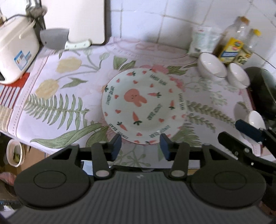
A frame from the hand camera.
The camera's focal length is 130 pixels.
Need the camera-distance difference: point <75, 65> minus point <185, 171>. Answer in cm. 32.3 centimeters
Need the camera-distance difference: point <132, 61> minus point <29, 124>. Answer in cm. 14.1 centimeters
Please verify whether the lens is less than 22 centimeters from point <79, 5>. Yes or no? no
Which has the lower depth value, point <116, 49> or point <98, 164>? point <98, 164>
